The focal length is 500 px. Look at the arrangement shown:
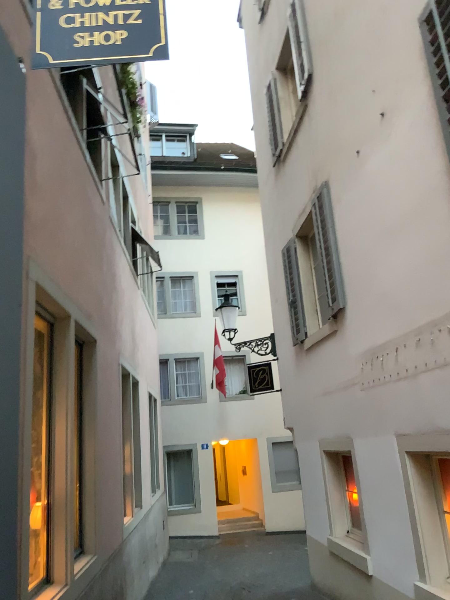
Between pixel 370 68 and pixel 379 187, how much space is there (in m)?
1.16

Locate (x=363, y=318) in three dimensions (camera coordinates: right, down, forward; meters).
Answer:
(1.37, 0.25, 4.94)

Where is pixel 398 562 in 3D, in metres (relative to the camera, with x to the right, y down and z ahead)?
(1.52, 2.34, 4.36)

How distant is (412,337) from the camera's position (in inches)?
158

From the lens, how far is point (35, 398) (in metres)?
3.95

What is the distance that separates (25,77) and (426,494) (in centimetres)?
444

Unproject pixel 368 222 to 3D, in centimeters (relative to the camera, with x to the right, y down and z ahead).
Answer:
(137, -68, 477)

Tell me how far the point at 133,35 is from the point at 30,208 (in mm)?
1346

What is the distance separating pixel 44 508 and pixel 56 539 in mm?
249

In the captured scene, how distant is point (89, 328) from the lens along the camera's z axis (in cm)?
487

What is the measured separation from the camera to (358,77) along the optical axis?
4957mm

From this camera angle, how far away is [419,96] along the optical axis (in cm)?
372

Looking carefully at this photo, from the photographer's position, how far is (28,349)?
278 cm

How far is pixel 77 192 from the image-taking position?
16.1 feet

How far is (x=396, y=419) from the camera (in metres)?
4.33

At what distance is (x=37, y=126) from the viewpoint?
3.59m
